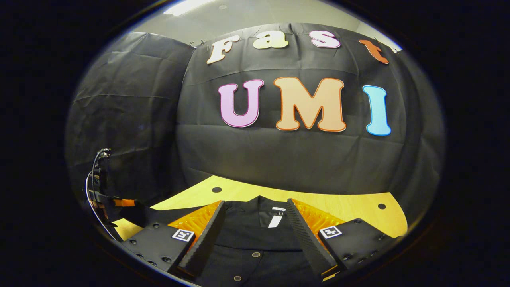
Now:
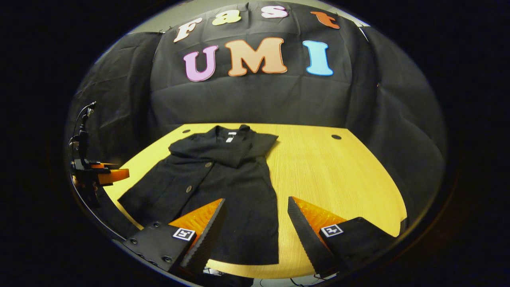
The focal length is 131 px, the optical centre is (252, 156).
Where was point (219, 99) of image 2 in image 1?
[260, 156]
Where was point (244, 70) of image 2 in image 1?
[297, 124]
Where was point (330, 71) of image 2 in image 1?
[389, 130]
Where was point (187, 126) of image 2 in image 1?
[217, 181]
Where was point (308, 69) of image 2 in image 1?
[368, 128]
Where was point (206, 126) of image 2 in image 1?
[242, 188]
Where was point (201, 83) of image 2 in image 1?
[239, 130]
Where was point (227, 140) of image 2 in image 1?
[272, 220]
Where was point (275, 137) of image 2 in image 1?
hidden
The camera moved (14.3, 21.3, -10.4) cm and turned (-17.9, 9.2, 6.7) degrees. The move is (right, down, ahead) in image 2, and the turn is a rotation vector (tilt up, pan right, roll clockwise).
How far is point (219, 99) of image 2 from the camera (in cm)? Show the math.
Match in image 1: (260, 156)
Lens distortion: too large to triangulate
Depth by eye: about 79.4 cm
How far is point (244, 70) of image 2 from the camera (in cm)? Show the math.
Match in image 1: (297, 124)
Lens distortion: too large to triangulate
Depth by eye: about 65.0 cm
